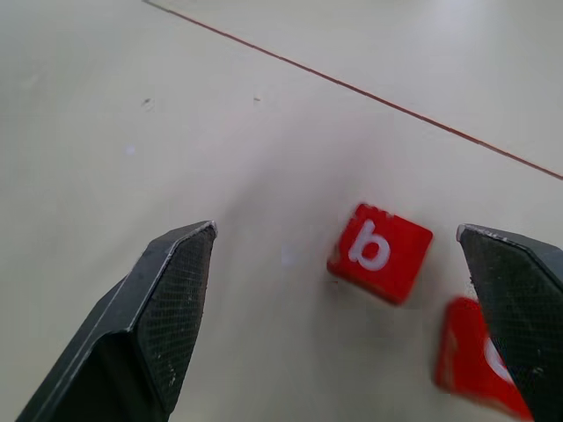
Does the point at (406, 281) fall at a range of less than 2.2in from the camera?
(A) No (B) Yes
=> (A)
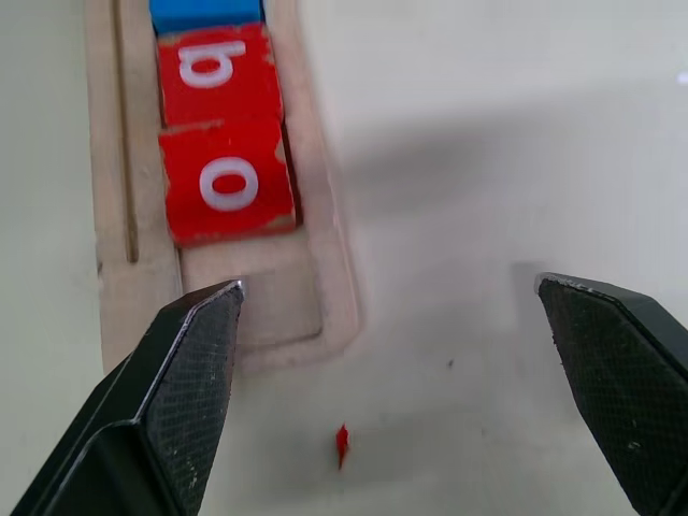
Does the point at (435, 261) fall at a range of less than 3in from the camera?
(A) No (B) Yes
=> (A)
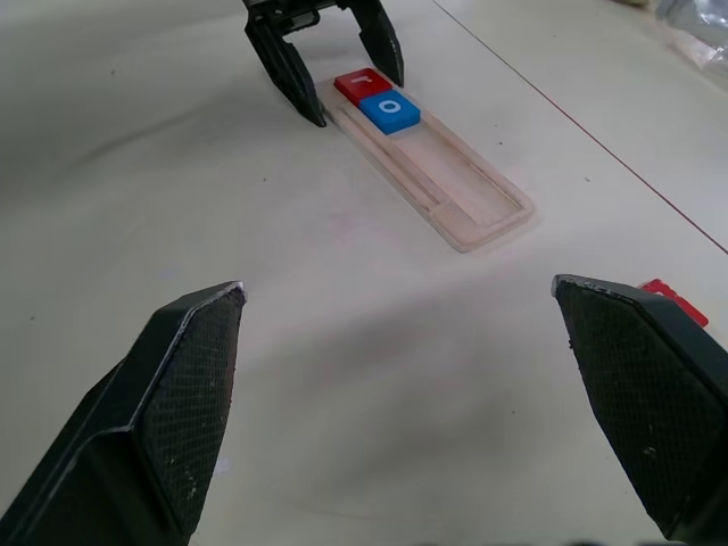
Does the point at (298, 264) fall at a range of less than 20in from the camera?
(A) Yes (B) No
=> (A)
